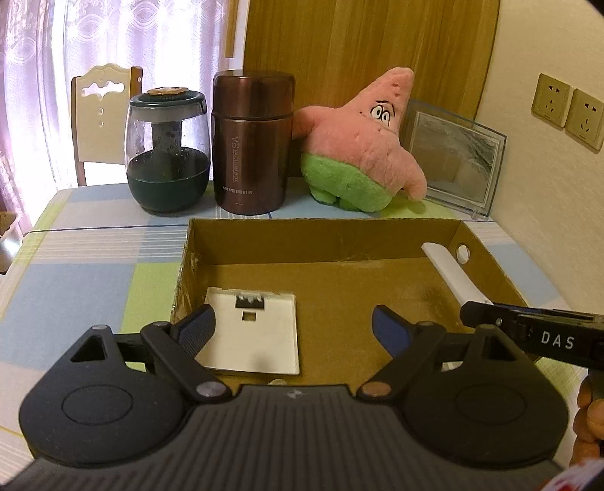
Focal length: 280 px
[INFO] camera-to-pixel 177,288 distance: 197 mm
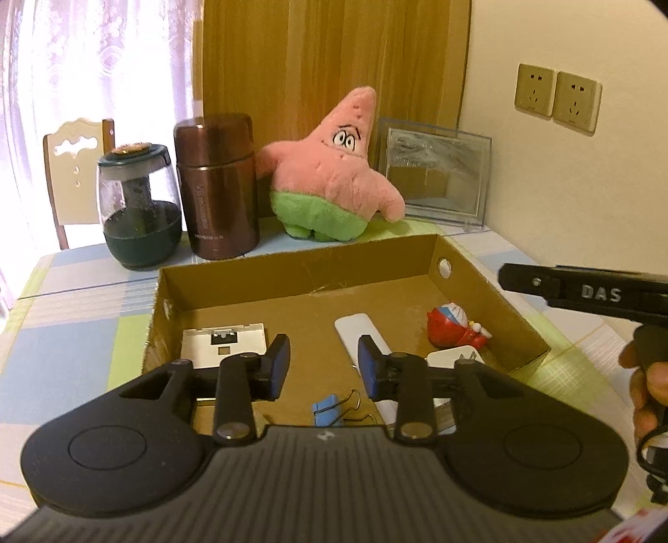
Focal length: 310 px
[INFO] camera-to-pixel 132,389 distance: 71 mm
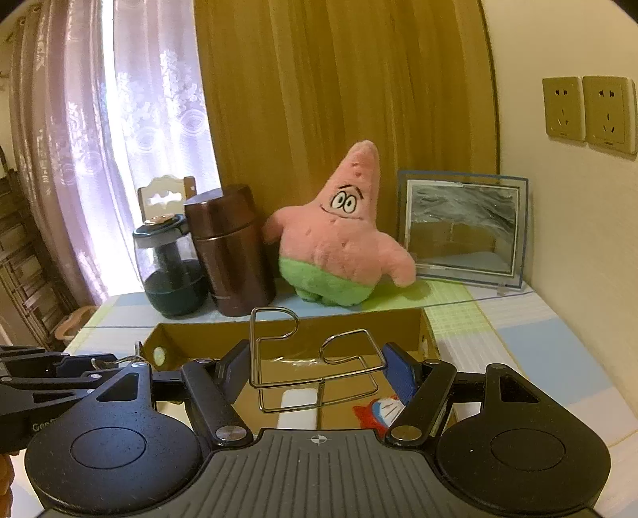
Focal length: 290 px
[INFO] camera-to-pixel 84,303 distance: 1605 mm
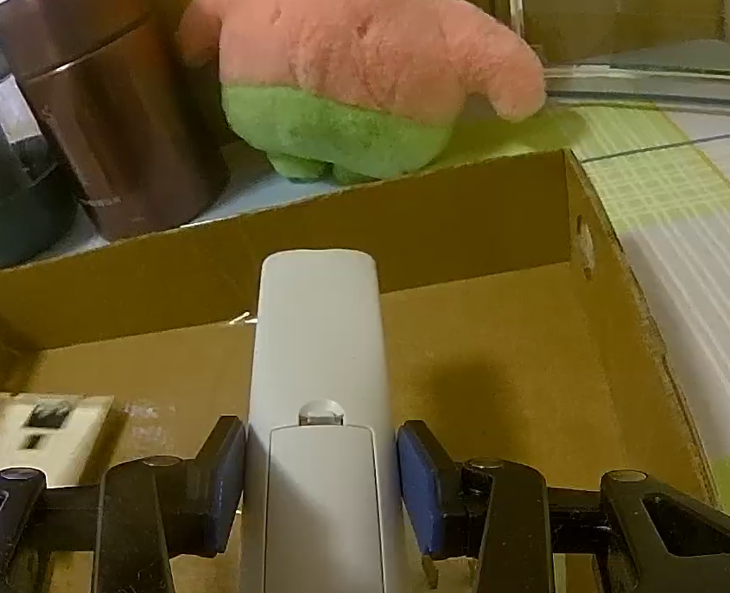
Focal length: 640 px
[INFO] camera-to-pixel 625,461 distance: 228 mm
